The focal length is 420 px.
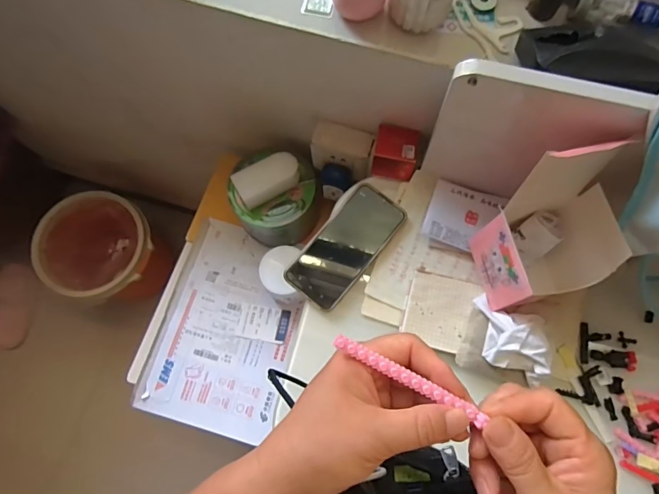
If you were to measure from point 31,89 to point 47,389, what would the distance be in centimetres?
89.1

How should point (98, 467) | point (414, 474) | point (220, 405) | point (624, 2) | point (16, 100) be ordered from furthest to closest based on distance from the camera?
point (98, 467)
point (16, 100)
point (220, 405)
point (624, 2)
point (414, 474)

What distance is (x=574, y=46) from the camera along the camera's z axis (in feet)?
1.181

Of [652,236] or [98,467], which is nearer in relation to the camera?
[652,236]

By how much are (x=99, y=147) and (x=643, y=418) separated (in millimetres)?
1225

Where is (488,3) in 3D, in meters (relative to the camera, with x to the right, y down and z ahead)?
(0.165, -0.253, 0.426)

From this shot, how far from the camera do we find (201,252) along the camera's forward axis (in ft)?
2.363

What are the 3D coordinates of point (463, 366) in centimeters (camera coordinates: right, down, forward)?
(15.4, 13.7, 47.1)

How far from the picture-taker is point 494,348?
44.8 centimetres

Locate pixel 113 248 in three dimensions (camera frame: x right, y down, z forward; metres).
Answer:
(-0.596, 0.004, 1.180)

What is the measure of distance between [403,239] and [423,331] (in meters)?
0.120

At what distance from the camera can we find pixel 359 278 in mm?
520

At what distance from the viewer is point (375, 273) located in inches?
20.62

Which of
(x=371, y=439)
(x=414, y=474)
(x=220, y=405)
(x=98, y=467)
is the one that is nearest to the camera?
(x=371, y=439)

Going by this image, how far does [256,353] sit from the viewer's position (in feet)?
2.201

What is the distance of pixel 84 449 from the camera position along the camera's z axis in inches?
49.64

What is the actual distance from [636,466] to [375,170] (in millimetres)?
453

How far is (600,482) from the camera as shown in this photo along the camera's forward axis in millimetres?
217

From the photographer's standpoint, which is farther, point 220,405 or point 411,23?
point 220,405

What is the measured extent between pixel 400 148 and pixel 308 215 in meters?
0.212

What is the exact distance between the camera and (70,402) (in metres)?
1.319

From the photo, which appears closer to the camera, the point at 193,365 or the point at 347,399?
the point at 347,399

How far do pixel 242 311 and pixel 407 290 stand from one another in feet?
0.985
